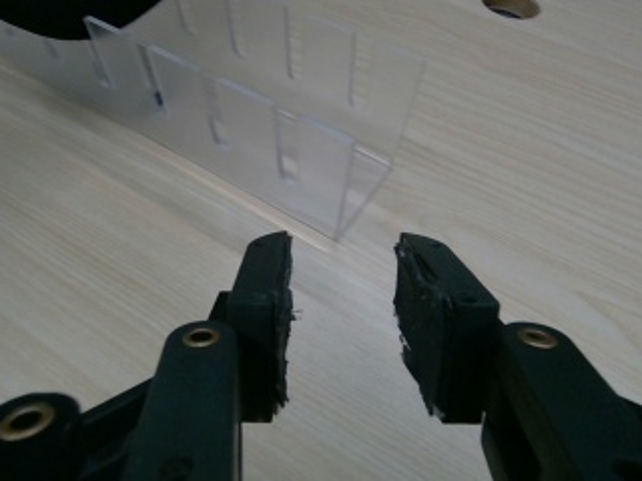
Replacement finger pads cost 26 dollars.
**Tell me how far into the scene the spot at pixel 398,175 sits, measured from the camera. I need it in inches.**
approximately 9.7 inches

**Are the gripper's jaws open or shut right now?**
The gripper is open, with a clear gap between its two jaws.

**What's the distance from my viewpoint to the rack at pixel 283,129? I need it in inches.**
approximately 6.9 inches

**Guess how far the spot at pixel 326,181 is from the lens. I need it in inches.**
approximately 7.3 inches

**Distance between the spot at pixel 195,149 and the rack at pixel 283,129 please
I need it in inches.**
approximately 2.8 inches

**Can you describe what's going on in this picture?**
Two dark gripper jaws reach in from the bottom over a pale wood-grain surface. Beyond them is a clear plastic piece with a row of slots along its upright sides. A dark rounded shape shows at the top left, and there is a round hole in the surface near the top right.

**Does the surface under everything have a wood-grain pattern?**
Yes, it does.

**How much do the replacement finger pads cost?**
They cost 26 dollars.

